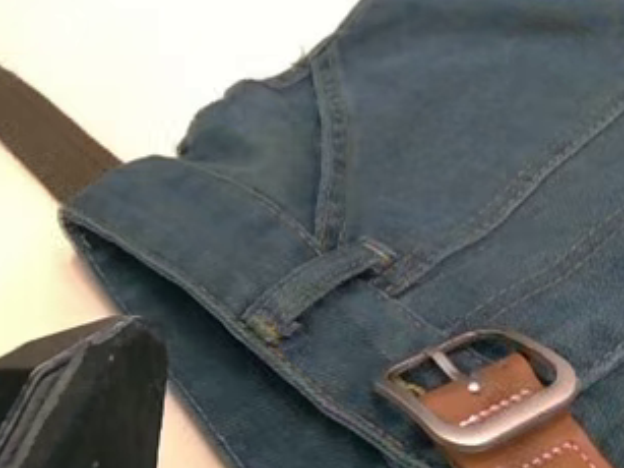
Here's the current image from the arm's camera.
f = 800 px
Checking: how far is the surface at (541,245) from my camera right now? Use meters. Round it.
0.24 m.
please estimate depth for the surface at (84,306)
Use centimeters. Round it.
28 cm.
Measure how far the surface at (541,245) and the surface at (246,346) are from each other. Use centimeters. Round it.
9 cm.
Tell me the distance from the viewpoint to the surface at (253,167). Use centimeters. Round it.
30 cm.
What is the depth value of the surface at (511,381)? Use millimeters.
194 mm.
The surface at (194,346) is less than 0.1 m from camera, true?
No.
